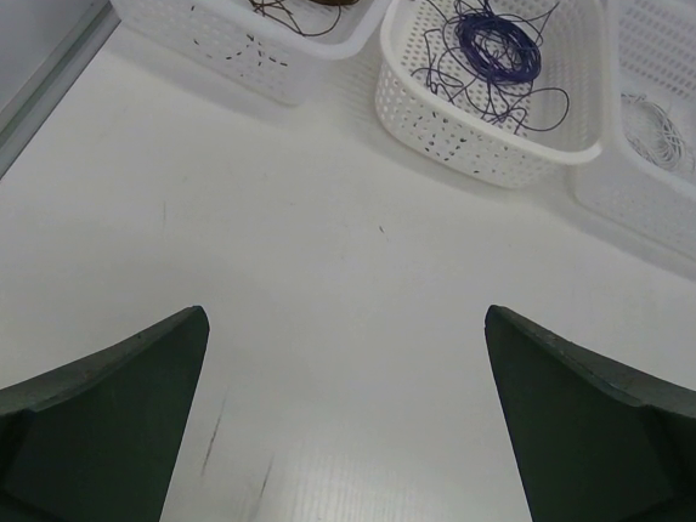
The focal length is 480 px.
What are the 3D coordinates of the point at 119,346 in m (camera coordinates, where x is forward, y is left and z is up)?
(0.105, 0.052, -0.019)

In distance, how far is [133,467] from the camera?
98 mm

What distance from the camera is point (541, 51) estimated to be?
62.7cm

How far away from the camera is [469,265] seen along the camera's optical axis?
444mm

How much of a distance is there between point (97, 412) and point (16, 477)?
20 millimetres

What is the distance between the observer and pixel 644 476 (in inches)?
2.70

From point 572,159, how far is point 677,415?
40.4cm

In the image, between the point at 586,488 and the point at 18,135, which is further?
the point at 18,135

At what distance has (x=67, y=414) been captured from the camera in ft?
0.248

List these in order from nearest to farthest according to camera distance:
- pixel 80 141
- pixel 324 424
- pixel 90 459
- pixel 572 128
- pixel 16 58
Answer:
pixel 90 459 → pixel 324 424 → pixel 80 141 → pixel 16 58 → pixel 572 128

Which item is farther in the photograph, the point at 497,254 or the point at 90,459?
the point at 497,254

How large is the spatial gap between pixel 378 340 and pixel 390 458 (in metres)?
0.089

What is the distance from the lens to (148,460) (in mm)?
105

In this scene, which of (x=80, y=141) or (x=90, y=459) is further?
(x=80, y=141)

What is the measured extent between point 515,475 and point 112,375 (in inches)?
14.05

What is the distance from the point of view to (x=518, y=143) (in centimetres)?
40.7

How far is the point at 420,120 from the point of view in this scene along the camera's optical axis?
434mm

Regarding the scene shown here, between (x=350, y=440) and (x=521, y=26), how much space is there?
58.3 centimetres

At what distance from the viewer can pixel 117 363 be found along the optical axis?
0.095 metres

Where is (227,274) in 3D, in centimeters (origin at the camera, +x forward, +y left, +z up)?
(36.8, 9.7, -1.1)

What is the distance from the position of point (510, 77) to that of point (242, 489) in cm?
53.6

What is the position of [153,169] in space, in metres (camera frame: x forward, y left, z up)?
(0.391, 0.165, 0.076)

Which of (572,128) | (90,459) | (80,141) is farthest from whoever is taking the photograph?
(572,128)
